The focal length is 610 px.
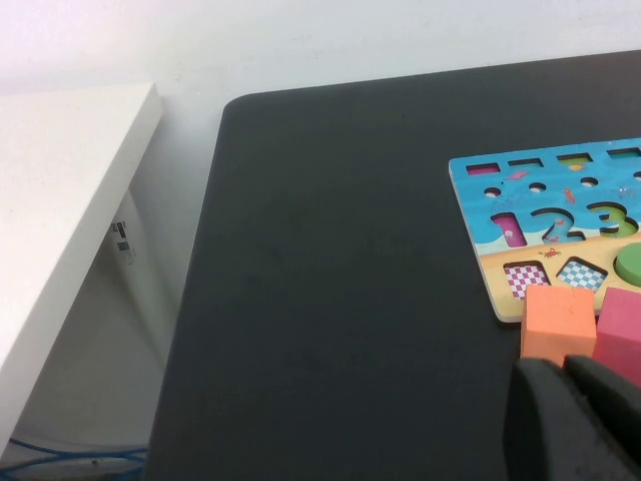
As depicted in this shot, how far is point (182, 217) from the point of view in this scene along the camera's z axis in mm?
759

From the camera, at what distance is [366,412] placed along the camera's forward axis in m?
0.326

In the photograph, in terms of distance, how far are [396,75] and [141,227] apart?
33.0 cm

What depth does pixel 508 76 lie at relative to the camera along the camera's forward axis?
62.0 cm

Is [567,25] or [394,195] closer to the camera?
[394,195]

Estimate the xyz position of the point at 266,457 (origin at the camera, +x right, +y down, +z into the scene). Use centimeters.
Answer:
(-2.8, 10.7, 30.9)

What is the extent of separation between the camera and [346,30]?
0.620 metres

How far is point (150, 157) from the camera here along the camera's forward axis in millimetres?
708

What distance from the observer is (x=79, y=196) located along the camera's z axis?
0.483 m

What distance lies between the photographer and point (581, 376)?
0.338ft

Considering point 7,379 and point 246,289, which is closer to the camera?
point 7,379

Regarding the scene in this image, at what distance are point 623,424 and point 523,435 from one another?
0.017 meters

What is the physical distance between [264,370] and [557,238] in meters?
0.222

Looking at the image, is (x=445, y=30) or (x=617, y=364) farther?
(x=445, y=30)

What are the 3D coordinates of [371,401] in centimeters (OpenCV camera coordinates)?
(2.6, 8.4, 33.1)

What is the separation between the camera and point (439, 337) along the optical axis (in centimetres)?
36.3

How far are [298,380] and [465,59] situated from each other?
0.434 meters

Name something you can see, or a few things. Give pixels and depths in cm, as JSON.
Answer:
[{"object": "pink cube", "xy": [620, 326], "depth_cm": 31.9}, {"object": "white shelf", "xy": [60, 199], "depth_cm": 48.2}, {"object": "orange cube", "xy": [556, 324], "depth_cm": 32.5}]
